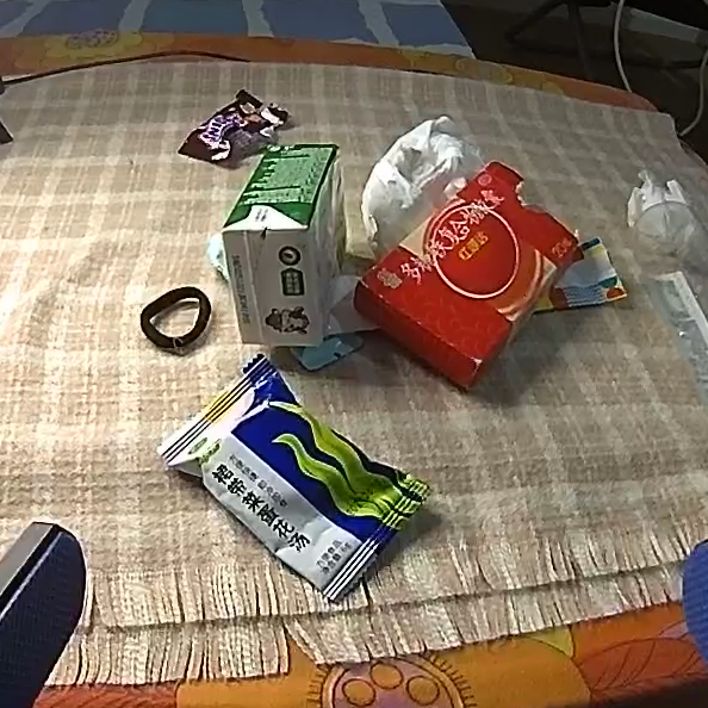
<question>Is the snack packet located at (324, 508) wider than 3 cm across? Write 1 for yes and 0 for no.</question>
<answer>1</answer>
<question>Which vertical direction in the frame gets the snack packet located at (324, 508) over to the bottle located at (688, 287)?</question>
<answer>up</answer>
<question>Against the snack packet located at (324, 508), is the bottle located at (688, 287) nearer to or farther from the camera? Reply closer or farther.</question>
<answer>farther</answer>
<question>In this wrist-camera shot, is the snack packet located at (324, 508) to the right or the left of the bottle located at (688, 287)?</question>
<answer>left</answer>
